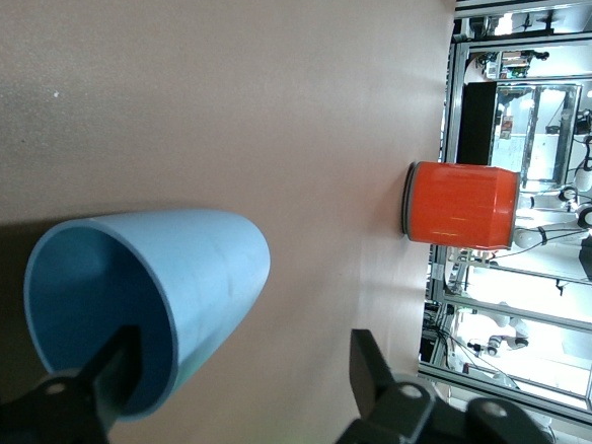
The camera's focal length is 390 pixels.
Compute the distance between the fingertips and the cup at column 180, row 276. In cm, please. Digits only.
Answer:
5.1
